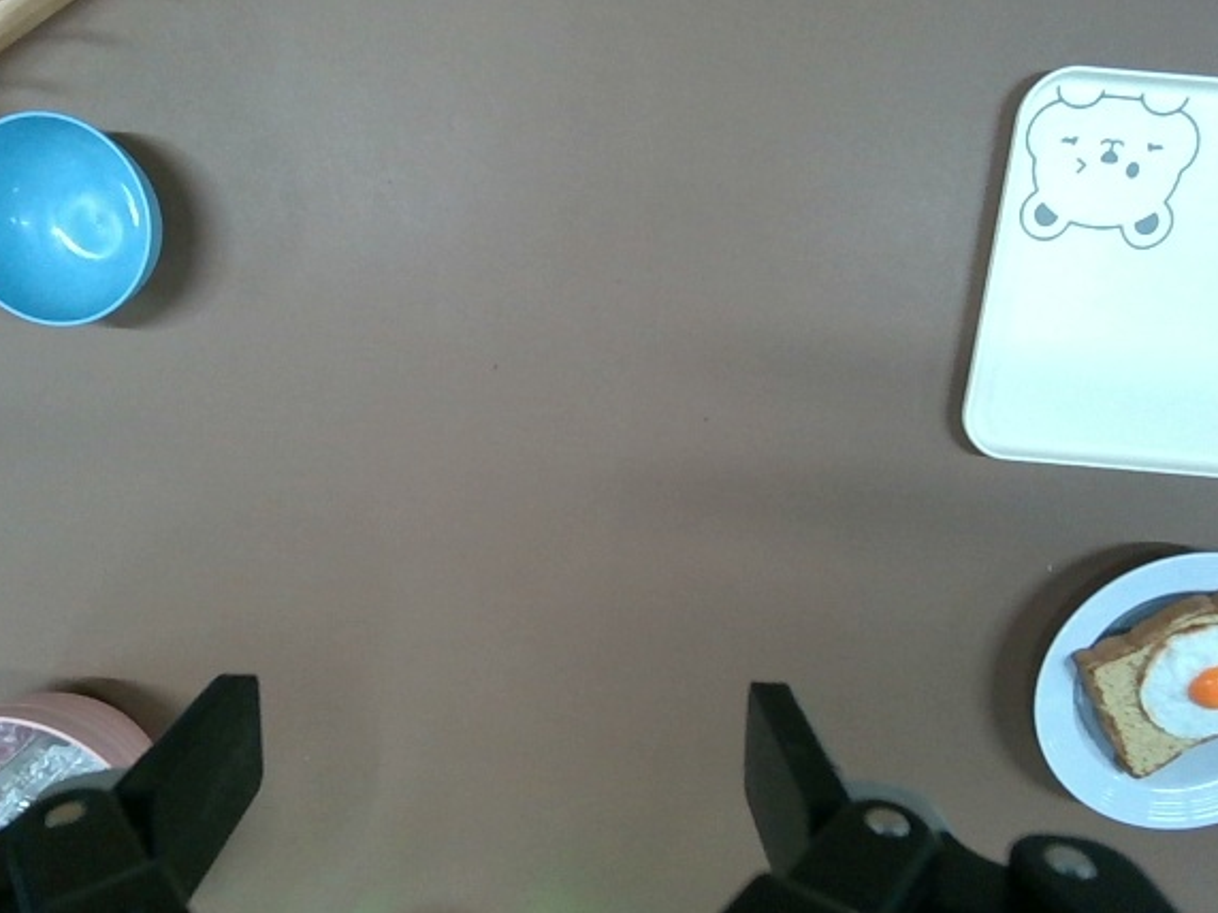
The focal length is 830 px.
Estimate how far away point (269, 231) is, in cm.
58.0
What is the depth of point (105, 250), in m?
0.573
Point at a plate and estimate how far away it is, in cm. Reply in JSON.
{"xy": [1101, 353], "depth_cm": 58.0}
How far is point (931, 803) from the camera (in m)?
0.653
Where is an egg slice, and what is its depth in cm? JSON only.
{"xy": [1187, 677], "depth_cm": 57.6}
